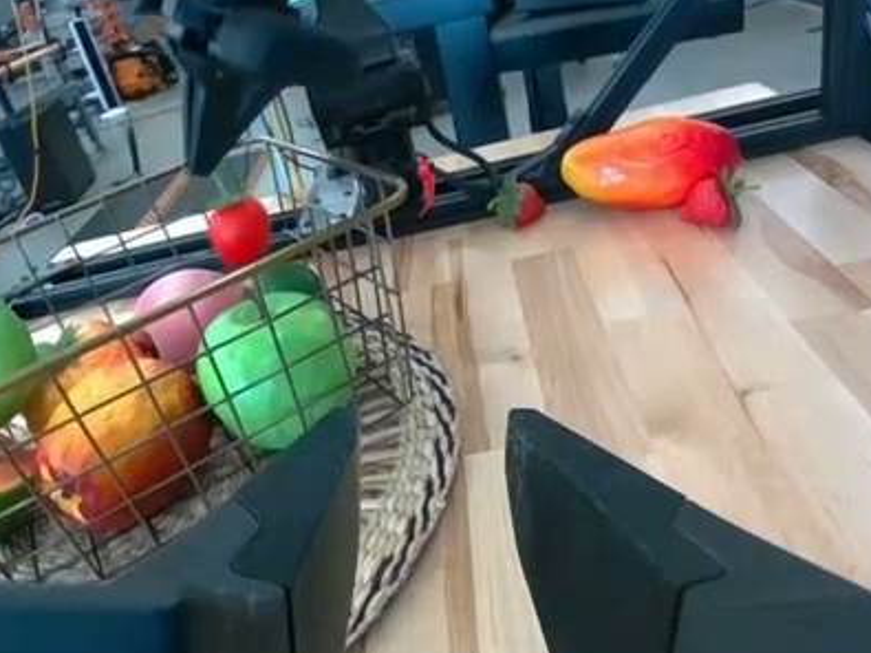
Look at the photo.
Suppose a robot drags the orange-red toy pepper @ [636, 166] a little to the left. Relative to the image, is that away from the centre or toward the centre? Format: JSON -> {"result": "toward the centre"}
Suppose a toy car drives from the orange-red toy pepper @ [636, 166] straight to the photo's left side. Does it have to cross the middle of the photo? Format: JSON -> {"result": "yes"}
